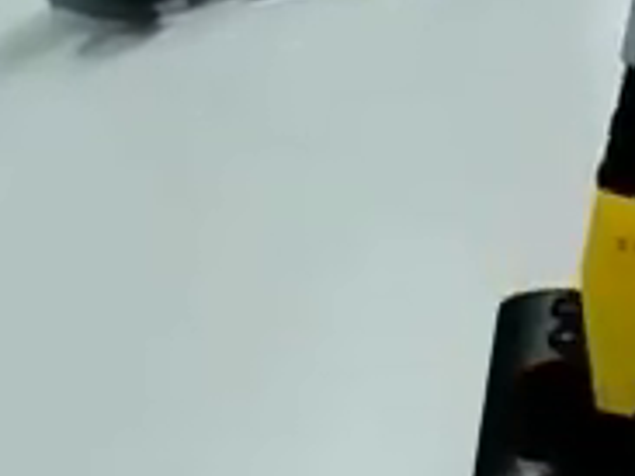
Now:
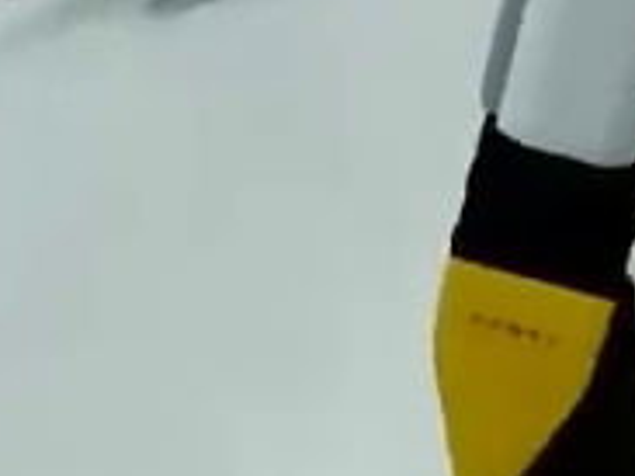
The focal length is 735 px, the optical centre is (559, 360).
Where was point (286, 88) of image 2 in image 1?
[234, 121]
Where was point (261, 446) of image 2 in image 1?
[265, 469]
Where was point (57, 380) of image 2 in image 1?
[38, 424]
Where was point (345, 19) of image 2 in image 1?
[283, 50]
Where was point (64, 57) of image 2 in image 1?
[0, 106]
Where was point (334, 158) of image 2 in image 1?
[295, 184]
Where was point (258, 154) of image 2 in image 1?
[216, 186]
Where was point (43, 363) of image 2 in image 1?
[21, 408]
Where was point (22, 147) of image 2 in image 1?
out of view
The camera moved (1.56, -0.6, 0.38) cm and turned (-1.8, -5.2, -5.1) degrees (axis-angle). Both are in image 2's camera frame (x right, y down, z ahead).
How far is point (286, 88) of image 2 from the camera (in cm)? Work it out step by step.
Match in image 1: (234, 121)
Lens distortion: too large to triangulate
Depth by eye: about 31.4 cm
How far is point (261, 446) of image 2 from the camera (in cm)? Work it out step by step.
Match in image 1: (265, 469)
Lens distortion: too large to triangulate
Depth by eye: about 17.2 cm
